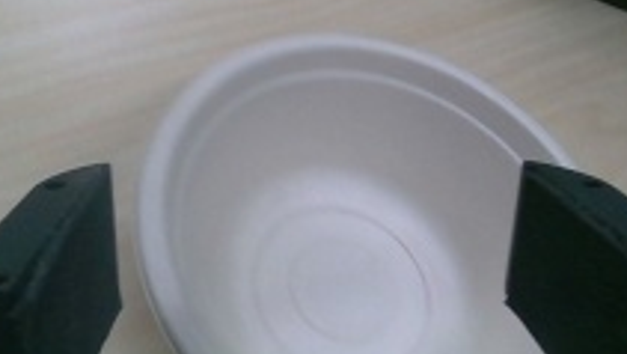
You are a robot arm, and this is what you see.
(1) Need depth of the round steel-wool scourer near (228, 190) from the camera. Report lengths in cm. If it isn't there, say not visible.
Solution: not visible
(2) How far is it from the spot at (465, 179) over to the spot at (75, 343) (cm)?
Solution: 15.8
